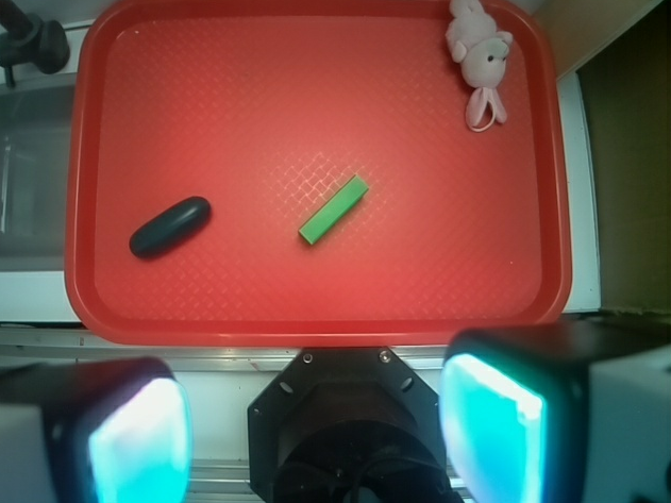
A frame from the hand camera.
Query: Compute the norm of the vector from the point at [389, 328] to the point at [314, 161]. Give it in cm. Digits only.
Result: 15.0
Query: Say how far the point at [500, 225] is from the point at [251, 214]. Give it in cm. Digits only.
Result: 20.9
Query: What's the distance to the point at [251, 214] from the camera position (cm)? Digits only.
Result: 28.8
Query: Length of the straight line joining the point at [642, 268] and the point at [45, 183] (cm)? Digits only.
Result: 50.9
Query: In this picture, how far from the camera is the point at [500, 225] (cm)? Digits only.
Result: 30.0
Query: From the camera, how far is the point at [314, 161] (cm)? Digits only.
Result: 29.5
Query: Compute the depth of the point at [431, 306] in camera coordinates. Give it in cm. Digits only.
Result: 28.9
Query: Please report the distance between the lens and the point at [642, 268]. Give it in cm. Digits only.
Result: 26.9
